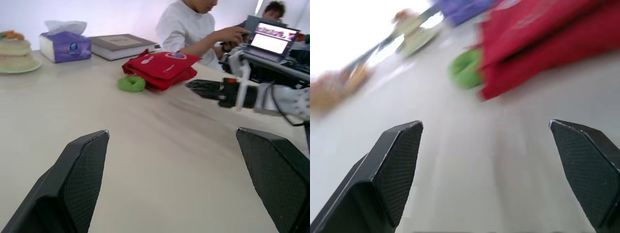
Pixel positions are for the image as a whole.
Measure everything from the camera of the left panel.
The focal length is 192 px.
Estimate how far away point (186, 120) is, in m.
0.402
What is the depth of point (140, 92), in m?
0.470
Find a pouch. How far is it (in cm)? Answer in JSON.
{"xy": [162, 67], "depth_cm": 49.6}
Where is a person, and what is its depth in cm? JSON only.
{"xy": [193, 24], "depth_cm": 105.6}
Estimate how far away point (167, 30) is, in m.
0.987
